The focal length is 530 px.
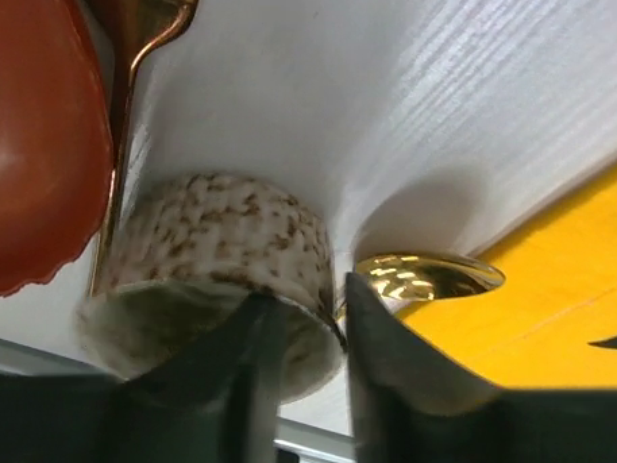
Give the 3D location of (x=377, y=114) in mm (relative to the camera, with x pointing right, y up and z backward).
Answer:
(17, 29, -128)

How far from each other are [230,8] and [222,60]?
1.3 cm

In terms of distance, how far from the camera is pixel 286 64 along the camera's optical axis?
0.12 meters

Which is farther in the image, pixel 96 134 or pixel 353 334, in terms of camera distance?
pixel 96 134

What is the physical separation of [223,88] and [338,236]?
0.06m

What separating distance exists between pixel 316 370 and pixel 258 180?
57mm

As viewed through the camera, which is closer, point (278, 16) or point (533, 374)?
point (278, 16)

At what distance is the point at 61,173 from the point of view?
144 mm

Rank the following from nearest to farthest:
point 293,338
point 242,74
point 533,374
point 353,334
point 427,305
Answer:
point 353,334
point 242,74
point 293,338
point 427,305
point 533,374

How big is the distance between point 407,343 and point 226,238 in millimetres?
57

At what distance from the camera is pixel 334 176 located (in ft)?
0.47

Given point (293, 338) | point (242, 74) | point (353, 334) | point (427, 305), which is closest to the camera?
point (353, 334)

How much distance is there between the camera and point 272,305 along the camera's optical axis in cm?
11.7

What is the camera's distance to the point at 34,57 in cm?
11.8

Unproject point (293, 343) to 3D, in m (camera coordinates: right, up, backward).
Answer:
(-0.004, -0.032, -0.150)

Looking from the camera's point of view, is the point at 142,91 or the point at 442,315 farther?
the point at 442,315

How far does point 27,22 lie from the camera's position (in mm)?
111

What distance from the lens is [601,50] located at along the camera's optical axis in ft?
0.36

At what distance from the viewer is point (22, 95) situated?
0.415 feet

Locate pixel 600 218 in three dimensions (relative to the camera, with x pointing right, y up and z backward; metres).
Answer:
(0.082, 0.004, -0.147)

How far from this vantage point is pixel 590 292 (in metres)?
0.17

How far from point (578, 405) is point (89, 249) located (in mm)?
169
